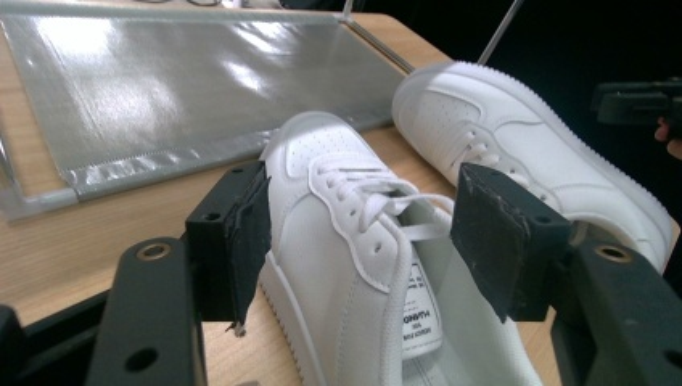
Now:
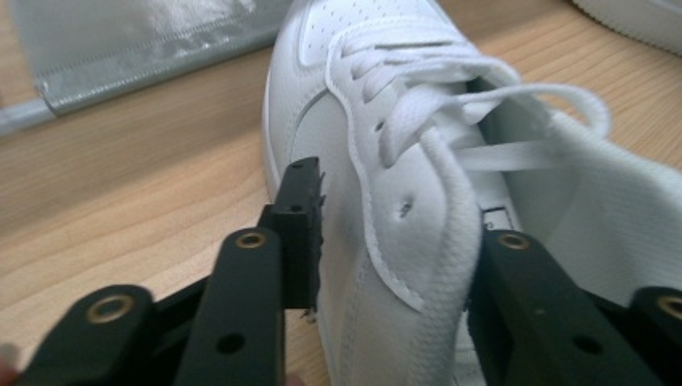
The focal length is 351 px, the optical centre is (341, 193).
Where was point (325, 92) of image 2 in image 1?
[309, 194]
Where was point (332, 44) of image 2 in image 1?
[310, 165]
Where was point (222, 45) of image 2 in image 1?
[212, 157]
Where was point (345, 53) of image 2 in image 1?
[320, 172]
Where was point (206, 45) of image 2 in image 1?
[200, 157]
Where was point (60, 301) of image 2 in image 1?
hidden
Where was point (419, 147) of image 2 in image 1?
[378, 222]
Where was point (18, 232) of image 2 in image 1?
[41, 294]
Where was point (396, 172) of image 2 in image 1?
[369, 234]
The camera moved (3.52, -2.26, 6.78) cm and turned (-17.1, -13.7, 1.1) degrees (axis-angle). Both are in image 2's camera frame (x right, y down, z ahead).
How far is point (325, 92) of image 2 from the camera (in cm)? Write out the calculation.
Same point in image 1: (309, 194)
Lens distortion: small
Corrected for the turn = (309, 194) rotated by (17.1, 13.7, -1.1) degrees = (393, 85)
Parallax in x = 393 − 325 = 68 px
Pixels from centre = 393 − 341 = 52 px
Depth = (focal length × move right − pixels from centre × move ahead) / parallax = (351 × 3.52 − 52 × 6.78) / 68 = (1235.52 − 352.56) / 68 = 882.96 / 68 = 13.0 cm
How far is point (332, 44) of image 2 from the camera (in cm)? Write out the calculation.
Same point in image 1: (310, 165)
Lens distortion: small
Corrected for the turn = (310, 165) rotated by (17.1, 13.7, -1.1) degrees = (394, 52)
Parallax in x = 394 − 332 = 62 px
Pixels from centre = 394 − 341 = 53 px
Depth = (focal length × move right − pixels from centre × move ahead) / parallax = (351 × 3.52 − 53 × 6.78) / 62 = (1235.52 − 359.34) / 62 = 876.18 / 62 = 14.1 cm
